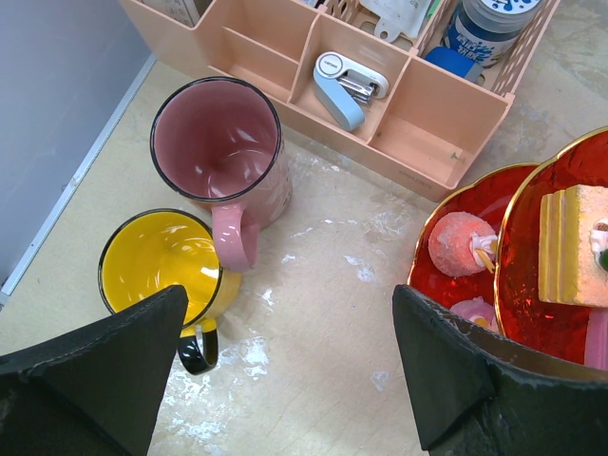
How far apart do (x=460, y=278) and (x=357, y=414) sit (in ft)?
0.489

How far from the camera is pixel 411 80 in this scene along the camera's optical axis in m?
0.302

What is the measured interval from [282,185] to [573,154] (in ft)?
0.612

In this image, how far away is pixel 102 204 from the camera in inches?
14.05

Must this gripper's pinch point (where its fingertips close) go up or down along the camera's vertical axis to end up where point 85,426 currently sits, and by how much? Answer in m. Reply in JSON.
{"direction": "down", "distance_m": 0.018}

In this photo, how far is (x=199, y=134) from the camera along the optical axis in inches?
11.31

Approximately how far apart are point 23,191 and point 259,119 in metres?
0.265

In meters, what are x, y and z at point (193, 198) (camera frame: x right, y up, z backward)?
(-0.073, 0.021, -0.234)

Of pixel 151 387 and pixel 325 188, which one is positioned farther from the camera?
pixel 325 188

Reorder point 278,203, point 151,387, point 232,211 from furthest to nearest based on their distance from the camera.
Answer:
point 278,203, point 232,211, point 151,387

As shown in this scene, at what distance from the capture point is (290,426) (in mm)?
317

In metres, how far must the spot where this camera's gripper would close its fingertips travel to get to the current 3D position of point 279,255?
0.197

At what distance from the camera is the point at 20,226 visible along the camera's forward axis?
0.366 m

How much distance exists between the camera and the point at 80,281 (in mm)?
343

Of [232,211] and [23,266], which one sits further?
[23,266]

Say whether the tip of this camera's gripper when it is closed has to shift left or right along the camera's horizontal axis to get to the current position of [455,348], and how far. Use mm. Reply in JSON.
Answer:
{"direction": "right", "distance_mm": 43}

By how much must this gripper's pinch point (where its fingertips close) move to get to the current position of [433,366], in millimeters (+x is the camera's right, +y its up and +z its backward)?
(43, -13, 46)

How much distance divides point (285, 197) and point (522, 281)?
0.192 meters

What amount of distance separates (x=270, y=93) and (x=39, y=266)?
276 millimetres

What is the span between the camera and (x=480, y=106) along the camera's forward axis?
0.948 feet

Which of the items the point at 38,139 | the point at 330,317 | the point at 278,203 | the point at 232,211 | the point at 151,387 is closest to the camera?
the point at 151,387

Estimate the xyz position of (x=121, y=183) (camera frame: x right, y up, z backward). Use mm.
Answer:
(-184, 46, -360)

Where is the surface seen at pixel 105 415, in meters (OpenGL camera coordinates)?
(-0.049, -0.044, -0.088)

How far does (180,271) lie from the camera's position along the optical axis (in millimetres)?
336

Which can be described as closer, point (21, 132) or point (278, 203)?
point (278, 203)

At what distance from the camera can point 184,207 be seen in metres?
0.355

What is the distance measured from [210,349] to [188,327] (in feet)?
0.108
